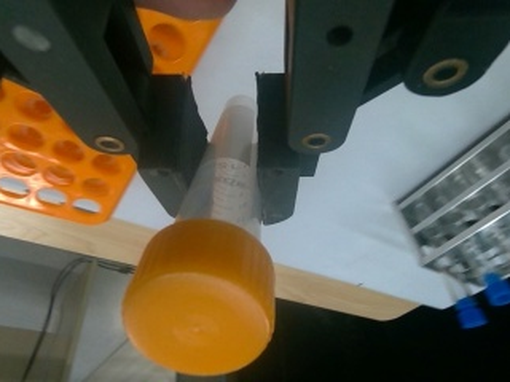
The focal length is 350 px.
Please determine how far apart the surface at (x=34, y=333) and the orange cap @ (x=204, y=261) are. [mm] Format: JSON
{"value_mm": 1488}
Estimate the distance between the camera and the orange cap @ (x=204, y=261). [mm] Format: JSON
{"value_mm": 52}
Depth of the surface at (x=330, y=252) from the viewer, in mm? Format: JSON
{"value_mm": 404}
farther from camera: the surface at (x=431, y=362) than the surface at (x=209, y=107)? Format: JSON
{"value": true}
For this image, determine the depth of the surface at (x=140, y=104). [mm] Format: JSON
{"value_mm": 77}
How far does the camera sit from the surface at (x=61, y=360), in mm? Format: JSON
{"value_mm": 1226}
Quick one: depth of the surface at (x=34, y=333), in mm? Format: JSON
{"value_mm": 1224}
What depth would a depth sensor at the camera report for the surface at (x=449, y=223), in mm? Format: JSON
{"value_mm": 302}
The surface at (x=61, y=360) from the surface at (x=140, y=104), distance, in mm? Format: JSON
{"value_mm": 1463}
